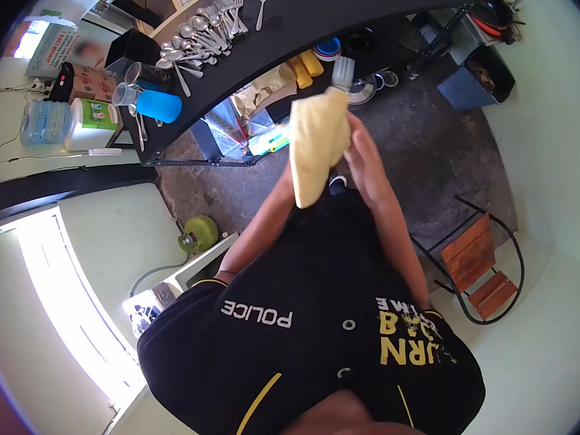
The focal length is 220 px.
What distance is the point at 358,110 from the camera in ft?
4.299

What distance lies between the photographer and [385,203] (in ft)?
1.113

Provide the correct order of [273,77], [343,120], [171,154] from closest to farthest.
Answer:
1. [343,120]
2. [273,77]
3. [171,154]

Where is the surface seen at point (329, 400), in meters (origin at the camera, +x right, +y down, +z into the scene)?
(0.028, 0.144, 0.130)

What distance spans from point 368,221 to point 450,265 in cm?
100.6

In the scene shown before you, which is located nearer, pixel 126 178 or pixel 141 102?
pixel 141 102

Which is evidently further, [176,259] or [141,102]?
[176,259]

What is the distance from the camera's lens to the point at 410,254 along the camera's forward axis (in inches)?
14.16

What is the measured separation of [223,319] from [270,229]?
0.196 meters

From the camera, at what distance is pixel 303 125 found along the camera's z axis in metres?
0.290

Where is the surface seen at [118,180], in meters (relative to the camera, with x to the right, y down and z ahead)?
(-1.335, -0.279, 1.323)

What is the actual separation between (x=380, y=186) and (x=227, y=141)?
0.767 metres

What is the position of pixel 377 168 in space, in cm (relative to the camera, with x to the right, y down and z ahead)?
(13.2, -7.4, 31.4)

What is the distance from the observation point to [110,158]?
3.802 ft

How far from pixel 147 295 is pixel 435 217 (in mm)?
1846

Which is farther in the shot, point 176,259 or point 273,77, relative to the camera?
point 176,259

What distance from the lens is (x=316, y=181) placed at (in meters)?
0.317

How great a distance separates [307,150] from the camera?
29.5 cm

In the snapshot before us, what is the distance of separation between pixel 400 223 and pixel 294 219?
217 millimetres

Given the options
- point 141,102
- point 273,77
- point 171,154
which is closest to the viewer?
point 141,102

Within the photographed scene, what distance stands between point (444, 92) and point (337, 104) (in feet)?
5.425

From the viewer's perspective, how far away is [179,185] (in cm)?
168.5

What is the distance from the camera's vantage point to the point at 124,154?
1163 mm
